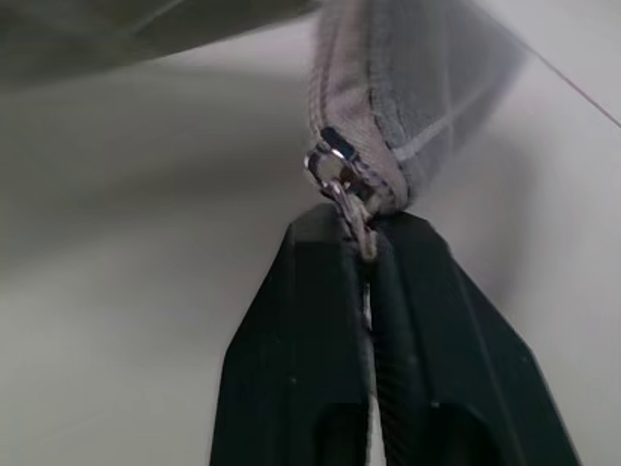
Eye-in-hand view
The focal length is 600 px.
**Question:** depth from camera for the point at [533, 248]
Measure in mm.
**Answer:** 194 mm

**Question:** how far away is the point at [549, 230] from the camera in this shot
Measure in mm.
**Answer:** 200 mm

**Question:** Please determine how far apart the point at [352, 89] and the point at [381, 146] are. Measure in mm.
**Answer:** 9 mm

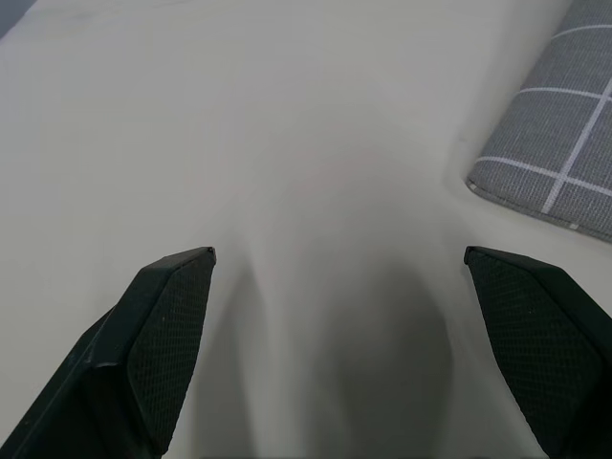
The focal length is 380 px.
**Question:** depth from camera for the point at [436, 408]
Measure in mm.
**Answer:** 93 mm

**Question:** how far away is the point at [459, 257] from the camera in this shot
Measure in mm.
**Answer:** 115 mm

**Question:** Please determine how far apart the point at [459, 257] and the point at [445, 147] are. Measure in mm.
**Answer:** 50 mm

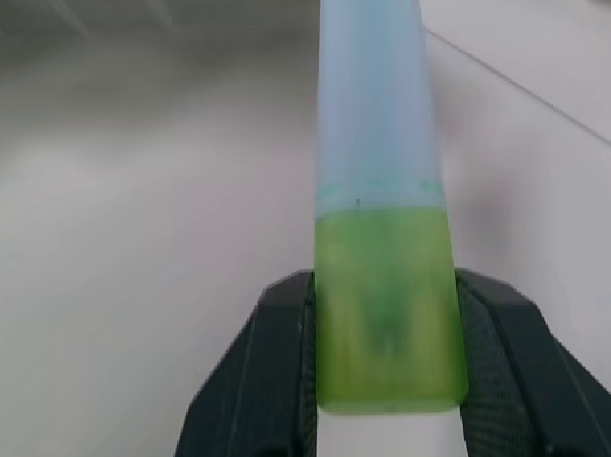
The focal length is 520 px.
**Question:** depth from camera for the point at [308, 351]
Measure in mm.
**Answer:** 75 mm

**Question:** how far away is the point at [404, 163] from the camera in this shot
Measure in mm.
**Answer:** 97 mm

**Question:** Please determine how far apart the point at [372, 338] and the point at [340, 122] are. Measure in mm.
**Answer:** 45 mm

